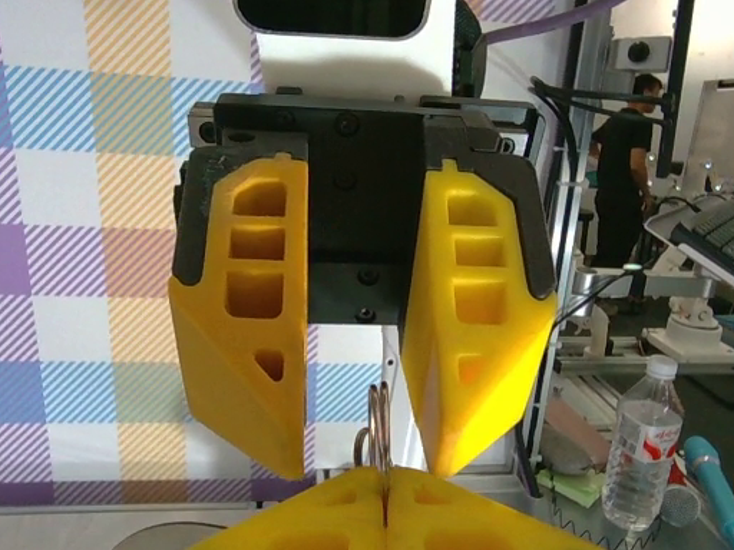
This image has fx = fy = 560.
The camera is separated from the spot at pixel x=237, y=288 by 11cm.
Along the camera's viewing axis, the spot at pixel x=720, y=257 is 55cm out.
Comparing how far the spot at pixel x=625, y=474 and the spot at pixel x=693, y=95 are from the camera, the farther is the spot at pixel x=693, y=95.
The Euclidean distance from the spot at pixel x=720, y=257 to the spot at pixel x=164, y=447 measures 71cm.
